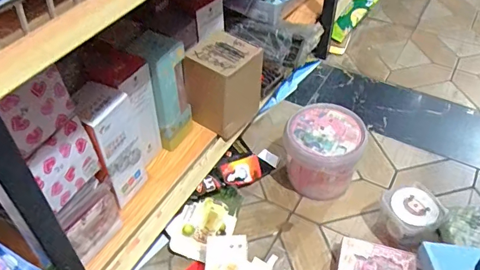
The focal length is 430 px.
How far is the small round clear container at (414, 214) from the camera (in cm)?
79.3
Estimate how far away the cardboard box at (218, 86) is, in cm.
81.7
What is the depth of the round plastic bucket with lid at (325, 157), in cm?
87.4
